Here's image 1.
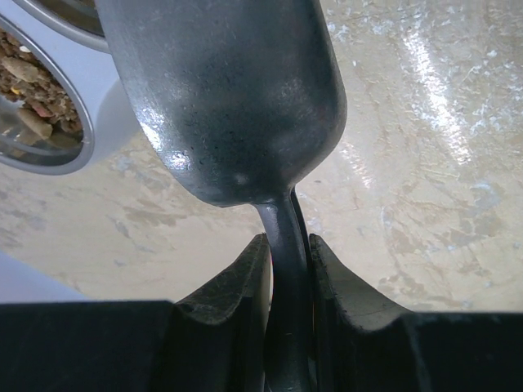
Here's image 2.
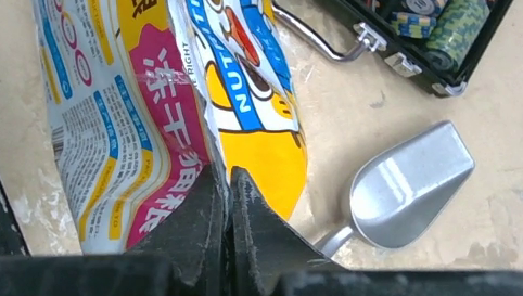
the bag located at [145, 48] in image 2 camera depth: 164 mm
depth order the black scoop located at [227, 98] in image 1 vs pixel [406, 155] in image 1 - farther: Pixel [406, 155] in image 1
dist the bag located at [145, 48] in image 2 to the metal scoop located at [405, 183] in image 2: 334 mm
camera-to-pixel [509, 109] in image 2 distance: 504 mm
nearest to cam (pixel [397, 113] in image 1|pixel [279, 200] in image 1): Pixel [279, 200] in image 1
